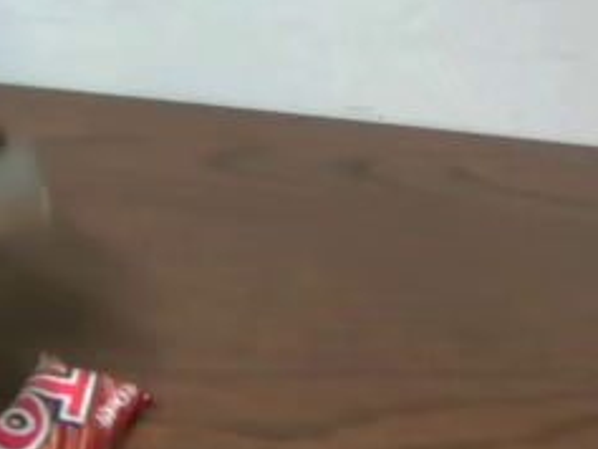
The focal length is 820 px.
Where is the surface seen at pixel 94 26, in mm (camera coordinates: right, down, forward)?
(-147, -142, 577)

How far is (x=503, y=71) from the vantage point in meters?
0.615

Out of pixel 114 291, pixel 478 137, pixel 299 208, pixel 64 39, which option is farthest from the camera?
pixel 478 137

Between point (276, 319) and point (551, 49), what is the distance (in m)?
0.332

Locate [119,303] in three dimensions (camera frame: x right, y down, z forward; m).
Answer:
(-0.088, 0.039, 0.394)

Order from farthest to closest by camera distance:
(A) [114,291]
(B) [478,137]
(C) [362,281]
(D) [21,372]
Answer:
1. (B) [478,137]
2. (C) [362,281]
3. (A) [114,291]
4. (D) [21,372]

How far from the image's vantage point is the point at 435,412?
0.361m

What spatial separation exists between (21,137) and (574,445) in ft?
1.230

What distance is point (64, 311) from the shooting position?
1.251 feet

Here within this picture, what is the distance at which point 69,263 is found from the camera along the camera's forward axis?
1.360 ft

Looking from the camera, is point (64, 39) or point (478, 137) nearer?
point (64, 39)

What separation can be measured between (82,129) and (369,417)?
304mm

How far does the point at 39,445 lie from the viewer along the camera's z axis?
0.279 metres

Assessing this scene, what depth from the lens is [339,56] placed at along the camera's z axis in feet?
1.971

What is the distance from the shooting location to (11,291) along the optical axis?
1.274ft

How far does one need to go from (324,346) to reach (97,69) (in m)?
0.311

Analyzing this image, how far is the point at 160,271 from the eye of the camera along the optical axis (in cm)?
42.3

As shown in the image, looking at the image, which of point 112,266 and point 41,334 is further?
point 112,266

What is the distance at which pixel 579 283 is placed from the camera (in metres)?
0.473

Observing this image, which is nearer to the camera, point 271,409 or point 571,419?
point 271,409

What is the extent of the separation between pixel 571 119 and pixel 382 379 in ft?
1.137

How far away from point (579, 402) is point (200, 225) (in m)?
0.217

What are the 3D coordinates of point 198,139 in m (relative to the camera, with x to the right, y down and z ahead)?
(-0.070, -0.058, 0.560)
